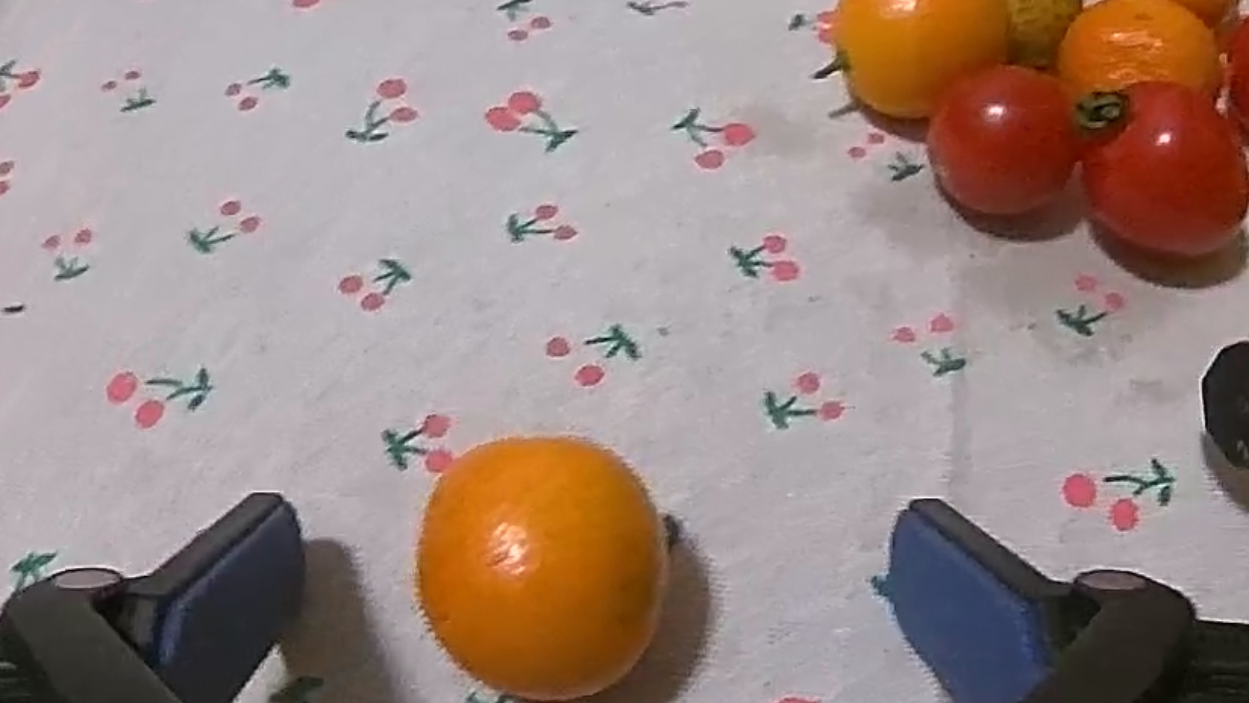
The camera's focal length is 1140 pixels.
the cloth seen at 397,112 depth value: 0.227 meters
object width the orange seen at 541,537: 0.031 meters
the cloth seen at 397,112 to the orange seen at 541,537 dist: 0.118 meters
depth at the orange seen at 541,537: 0.133 meters
